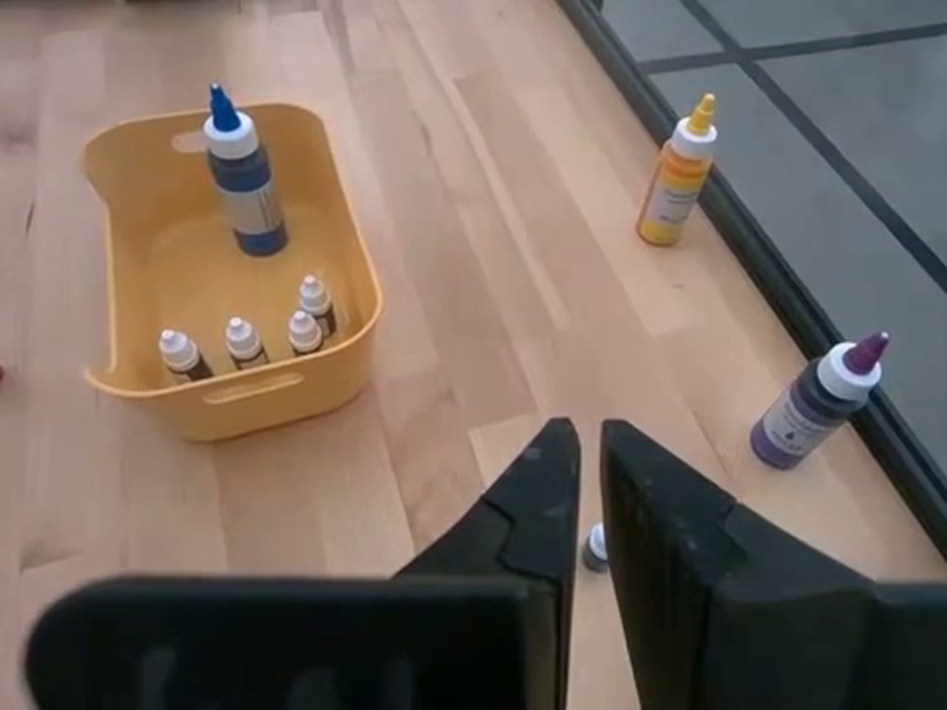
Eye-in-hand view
> To slide the purple bottle near [829, 391] until it touches the taller blue-capped bottle near [237, 150], which way, left or right, must the purple bottle near [829, 391] be pushed as seen in the image?
left
> Which half of the frame is the better place to drop a tool that must not touch the purple bottle near [829, 391], right or left?
left
